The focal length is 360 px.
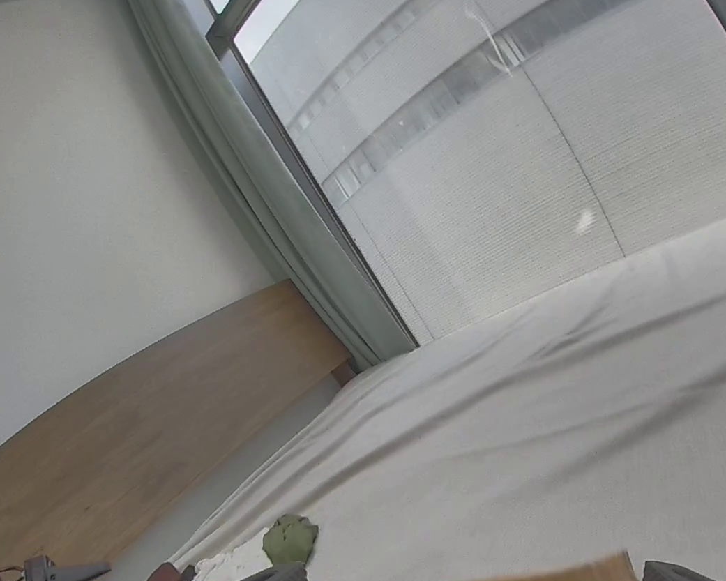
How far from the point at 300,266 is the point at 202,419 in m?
0.629

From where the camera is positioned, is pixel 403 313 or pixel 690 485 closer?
pixel 690 485

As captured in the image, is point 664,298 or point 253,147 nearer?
point 664,298

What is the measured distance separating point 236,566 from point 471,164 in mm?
1099

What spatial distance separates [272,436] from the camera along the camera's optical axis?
1134 mm

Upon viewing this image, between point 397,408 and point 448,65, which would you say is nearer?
point 397,408

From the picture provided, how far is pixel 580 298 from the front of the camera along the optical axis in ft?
2.130

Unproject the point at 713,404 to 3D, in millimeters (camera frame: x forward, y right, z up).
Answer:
(175, 255, -70)

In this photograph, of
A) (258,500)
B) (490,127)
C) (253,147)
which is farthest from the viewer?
(253,147)

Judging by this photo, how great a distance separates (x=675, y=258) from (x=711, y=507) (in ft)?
1.923

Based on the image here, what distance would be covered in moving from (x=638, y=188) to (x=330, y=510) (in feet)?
3.328

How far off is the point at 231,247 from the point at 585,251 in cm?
124.7

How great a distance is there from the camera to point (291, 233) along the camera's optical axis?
4.402ft

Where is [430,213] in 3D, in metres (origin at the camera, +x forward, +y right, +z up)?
(1.191, 0.210, 0.253)

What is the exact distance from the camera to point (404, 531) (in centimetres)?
29.7

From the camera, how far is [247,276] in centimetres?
144.5

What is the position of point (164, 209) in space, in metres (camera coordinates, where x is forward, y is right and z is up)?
(1.347, -0.732, 0.317)

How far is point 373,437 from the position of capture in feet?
2.016

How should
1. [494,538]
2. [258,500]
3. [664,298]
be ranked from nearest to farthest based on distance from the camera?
[494,538], [664,298], [258,500]

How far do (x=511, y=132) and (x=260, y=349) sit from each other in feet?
3.361

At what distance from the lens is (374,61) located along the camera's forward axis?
1.172 metres

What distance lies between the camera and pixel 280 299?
4.600 ft

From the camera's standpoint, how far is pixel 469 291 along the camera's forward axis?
1168 mm
